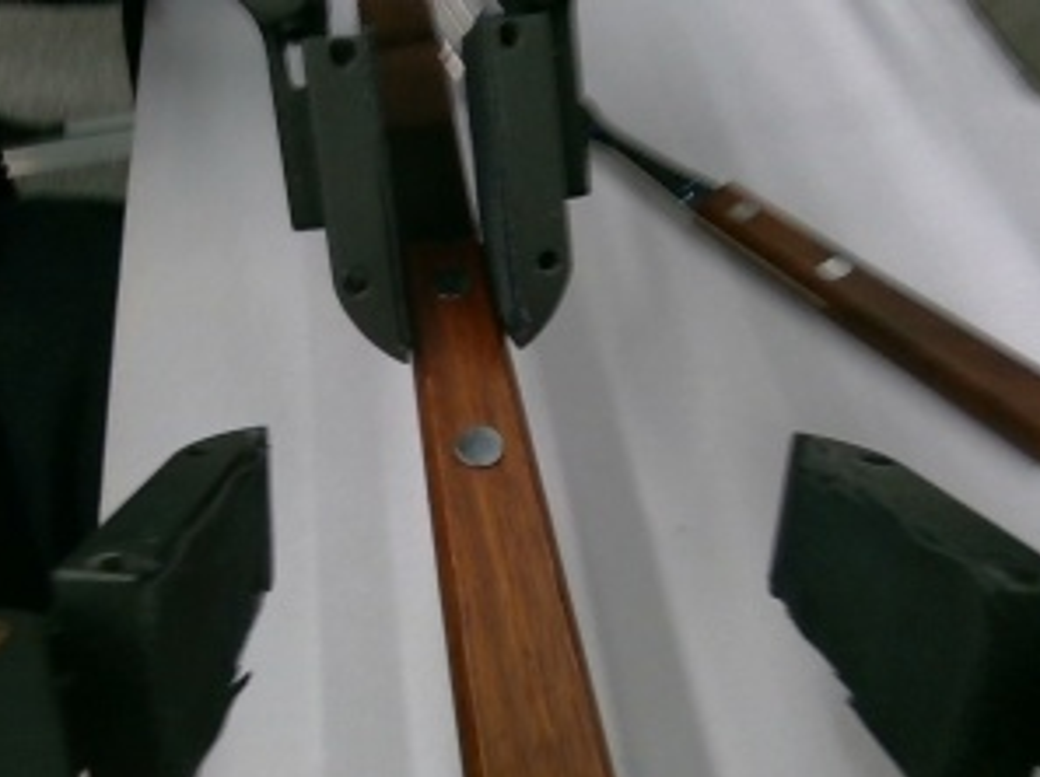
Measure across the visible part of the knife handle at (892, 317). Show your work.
Physical size ≈ 1.5 cm
Endpoints: (875, 347), (908, 293)
Size in the image = sqrt((908 - 875)^2 + (347 - 293)^2) = 63 px
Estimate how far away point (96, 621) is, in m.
0.064
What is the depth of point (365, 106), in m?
0.090
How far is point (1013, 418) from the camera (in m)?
0.159
